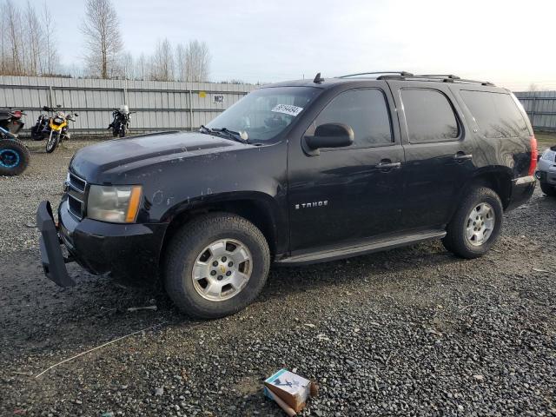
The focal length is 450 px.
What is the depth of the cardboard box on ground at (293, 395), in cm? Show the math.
Endpoints: (266, 378), (302, 410)
True span ≈ 27.3 cm
Span in pixels = √((302 - 266)² + (410 - 378)²) = 48 px
Distance from the camera = focal length × true span / span in pixels = 450 × 27.3 / 48 = 255.9 cm
